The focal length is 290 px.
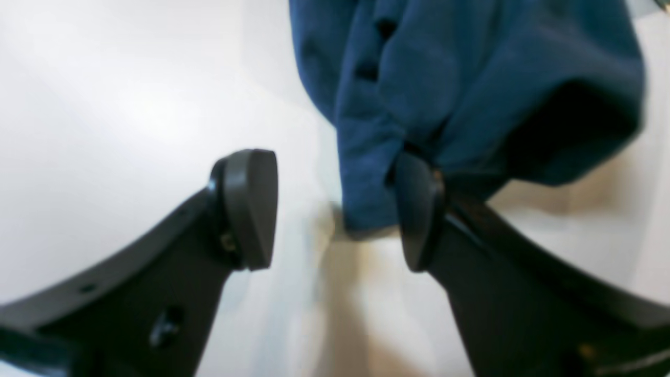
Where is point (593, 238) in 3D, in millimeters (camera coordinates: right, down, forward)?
(151, 29, 167)

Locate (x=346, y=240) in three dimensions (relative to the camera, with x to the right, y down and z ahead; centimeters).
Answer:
(0.6, 2.7, 15.3)

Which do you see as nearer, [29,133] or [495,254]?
[495,254]

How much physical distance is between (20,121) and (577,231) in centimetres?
30.7

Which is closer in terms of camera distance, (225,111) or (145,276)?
(145,276)

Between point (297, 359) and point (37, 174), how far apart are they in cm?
15.8

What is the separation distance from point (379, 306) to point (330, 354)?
0.113 feet

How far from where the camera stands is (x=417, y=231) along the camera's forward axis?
0.091 meters

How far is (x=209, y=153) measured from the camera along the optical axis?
0.491 ft

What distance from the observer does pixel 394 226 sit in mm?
156

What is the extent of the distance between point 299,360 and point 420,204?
4.16 inches

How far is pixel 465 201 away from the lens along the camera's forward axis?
8.2 cm

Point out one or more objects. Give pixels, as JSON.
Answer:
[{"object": "t-shirt", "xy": [445, 63]}]

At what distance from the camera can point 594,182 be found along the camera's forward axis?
17.3 cm

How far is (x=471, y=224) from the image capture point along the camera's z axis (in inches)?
2.83

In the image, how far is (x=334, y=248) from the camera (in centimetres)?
15.2

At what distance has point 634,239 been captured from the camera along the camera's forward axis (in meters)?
0.170
